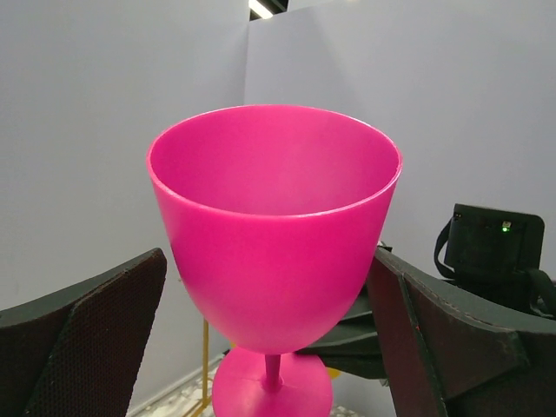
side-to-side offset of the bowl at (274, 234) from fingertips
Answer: Right by 0.5cm
